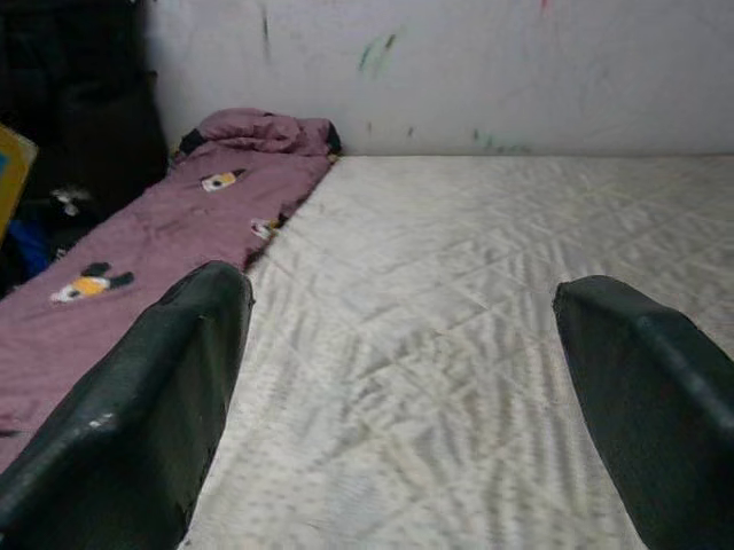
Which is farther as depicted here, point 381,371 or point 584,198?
point 584,198

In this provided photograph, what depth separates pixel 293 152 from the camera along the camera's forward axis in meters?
1.313

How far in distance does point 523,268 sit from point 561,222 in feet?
0.660

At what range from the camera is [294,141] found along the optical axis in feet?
4.272

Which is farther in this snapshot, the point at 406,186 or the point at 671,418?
the point at 406,186

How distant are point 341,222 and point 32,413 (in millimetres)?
631

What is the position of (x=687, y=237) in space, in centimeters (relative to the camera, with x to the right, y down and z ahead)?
(60.5, -6.1, 87.6)

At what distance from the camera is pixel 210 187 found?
1176mm

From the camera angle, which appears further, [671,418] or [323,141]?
[323,141]

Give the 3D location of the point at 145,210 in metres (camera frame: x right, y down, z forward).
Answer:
(-0.515, -0.140, 1.090)

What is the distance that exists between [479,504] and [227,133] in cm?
121.8

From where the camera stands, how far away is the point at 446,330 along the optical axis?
0.696 meters

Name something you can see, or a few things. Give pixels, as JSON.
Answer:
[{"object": "white wall", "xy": [459, 70]}]

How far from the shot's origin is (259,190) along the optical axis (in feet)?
3.709

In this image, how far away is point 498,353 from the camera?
0.646 meters

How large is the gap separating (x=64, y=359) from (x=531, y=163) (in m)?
1.129

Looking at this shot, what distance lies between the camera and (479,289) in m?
0.777

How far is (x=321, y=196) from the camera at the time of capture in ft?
3.774
